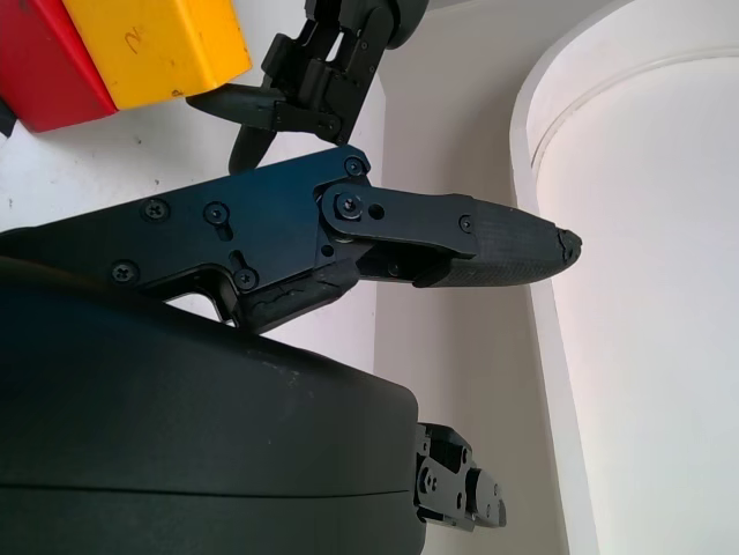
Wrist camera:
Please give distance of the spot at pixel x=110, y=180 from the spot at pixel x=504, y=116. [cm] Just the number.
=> 94.7
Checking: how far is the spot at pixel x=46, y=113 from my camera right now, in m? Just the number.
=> 0.198
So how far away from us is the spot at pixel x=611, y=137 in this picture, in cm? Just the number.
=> 94.3
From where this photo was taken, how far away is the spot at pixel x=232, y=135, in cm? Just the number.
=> 38.1
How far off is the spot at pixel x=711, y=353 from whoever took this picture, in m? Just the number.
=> 0.708
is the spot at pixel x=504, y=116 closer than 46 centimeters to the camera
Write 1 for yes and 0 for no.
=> 0
